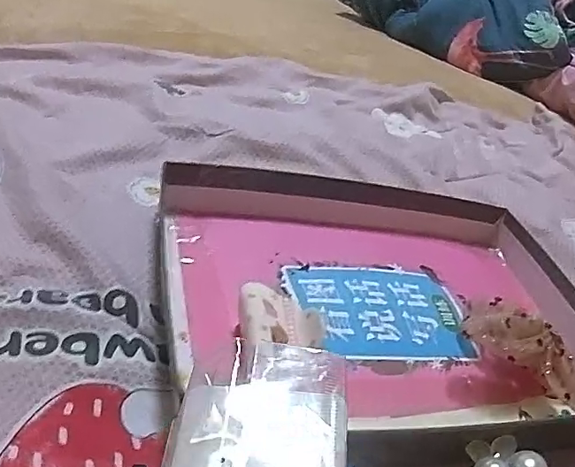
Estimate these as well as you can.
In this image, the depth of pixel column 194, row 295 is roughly 0.32 metres.
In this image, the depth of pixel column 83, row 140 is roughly 0.43 metres.
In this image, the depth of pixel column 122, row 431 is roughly 0.23 metres.
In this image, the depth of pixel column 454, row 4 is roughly 1.23 metres.
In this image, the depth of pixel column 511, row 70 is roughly 1.18 metres.
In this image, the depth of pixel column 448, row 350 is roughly 0.33 metres.
